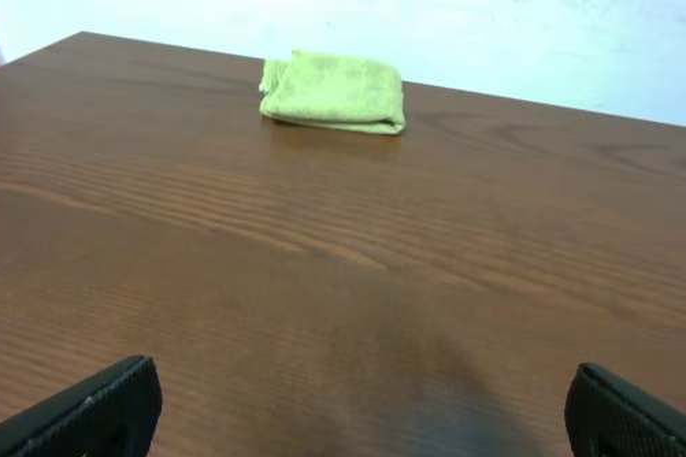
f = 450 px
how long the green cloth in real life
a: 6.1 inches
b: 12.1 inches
a
